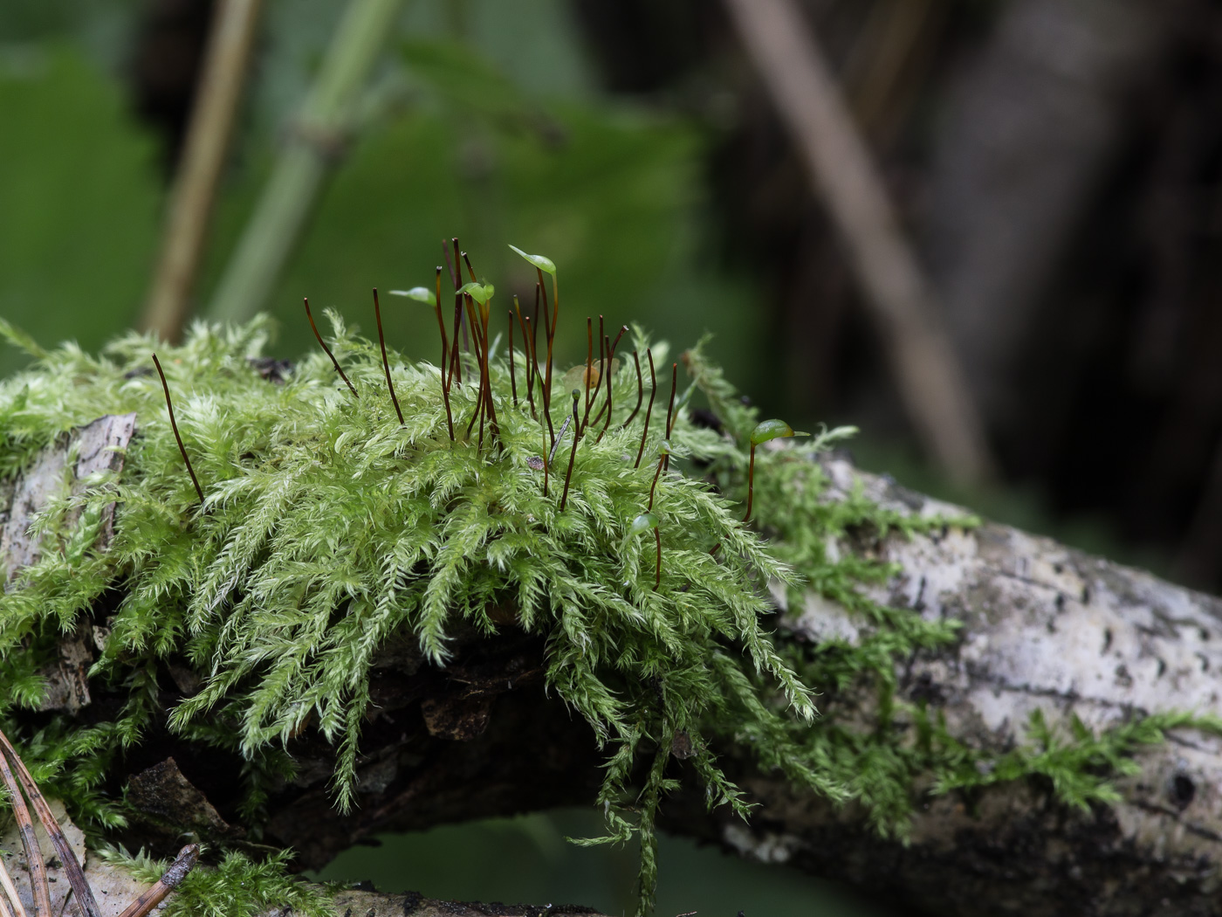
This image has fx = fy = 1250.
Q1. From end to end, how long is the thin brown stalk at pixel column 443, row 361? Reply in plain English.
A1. I'd guess 0.014 m.

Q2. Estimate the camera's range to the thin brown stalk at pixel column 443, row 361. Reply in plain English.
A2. Its depth is about 0.101 m.

